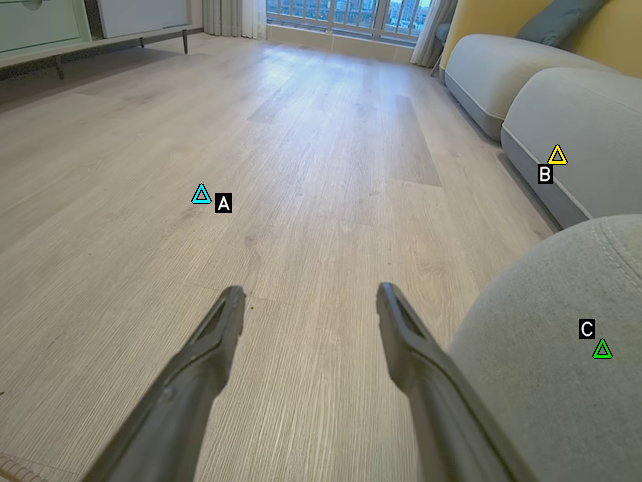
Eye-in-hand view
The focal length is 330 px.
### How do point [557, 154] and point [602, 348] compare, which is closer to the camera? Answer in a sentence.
The nearer to the camera, of point [557, 154] and point [602, 348], is point [602, 348].

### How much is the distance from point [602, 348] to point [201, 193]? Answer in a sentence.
A straight line from point [602, 348] to point [201, 193] would be 84.5 cm long.

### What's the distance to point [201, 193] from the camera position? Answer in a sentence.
Point [201, 193] sits 86.9 cm from the camera.

